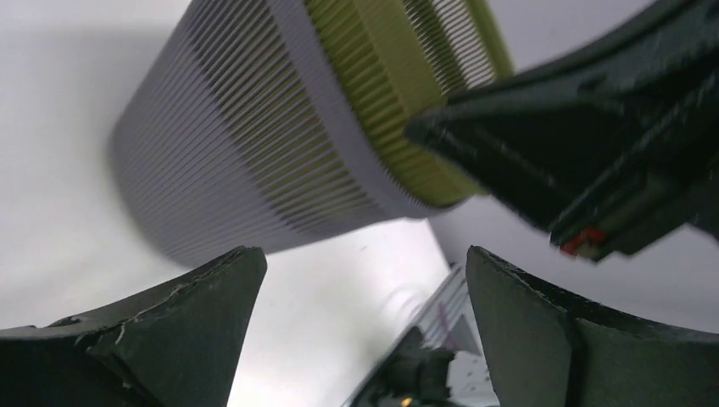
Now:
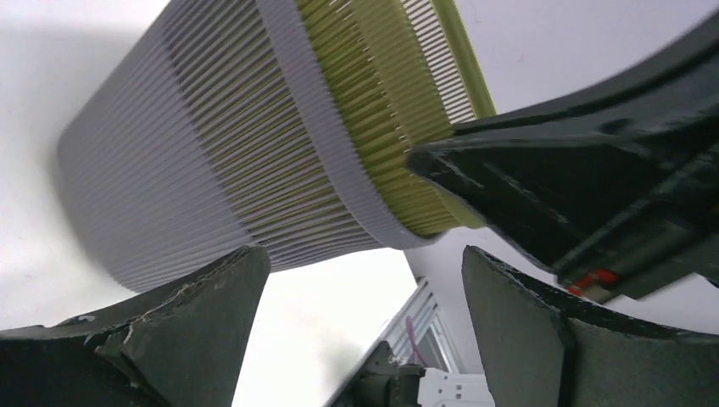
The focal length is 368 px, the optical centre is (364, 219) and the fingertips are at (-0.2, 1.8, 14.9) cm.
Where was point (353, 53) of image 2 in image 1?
[357, 41]
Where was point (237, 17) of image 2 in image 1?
[252, 15]
